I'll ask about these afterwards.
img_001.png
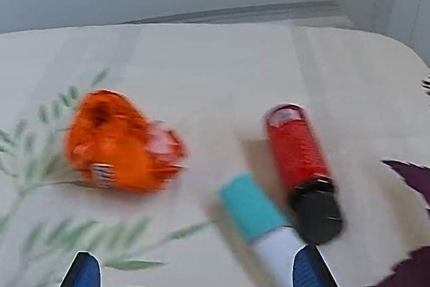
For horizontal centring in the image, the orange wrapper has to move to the right.
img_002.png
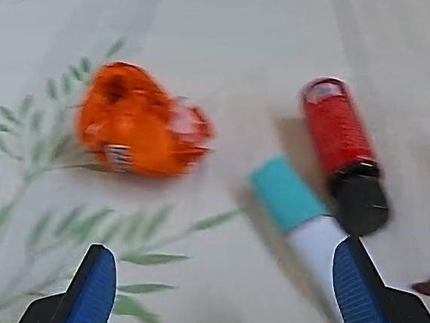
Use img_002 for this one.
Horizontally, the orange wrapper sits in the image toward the left.
